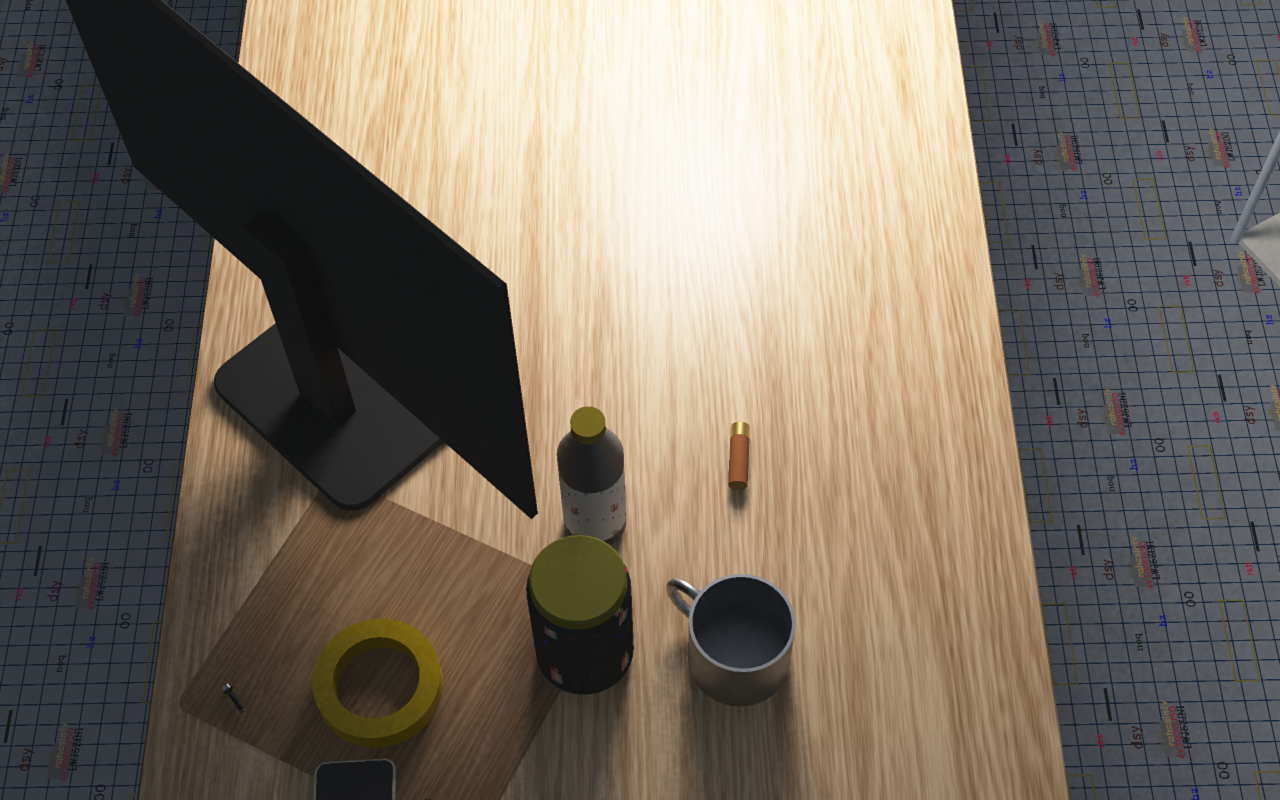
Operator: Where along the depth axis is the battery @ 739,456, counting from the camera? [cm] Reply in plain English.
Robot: Roughly 165 cm from the viewpoint.
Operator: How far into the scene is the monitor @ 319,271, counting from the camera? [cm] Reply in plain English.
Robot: I'd estimate 149 cm.
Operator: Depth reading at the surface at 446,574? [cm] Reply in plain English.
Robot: About 161 cm from the camera.
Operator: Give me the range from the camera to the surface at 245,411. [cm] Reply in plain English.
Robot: Estimated at 170 cm.
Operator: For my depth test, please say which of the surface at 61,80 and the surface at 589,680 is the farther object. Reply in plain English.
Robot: The surface at 61,80 is further.
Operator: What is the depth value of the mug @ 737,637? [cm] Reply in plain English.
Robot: Looks like 157 cm.
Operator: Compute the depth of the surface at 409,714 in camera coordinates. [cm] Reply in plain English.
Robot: 152 cm from the camera.
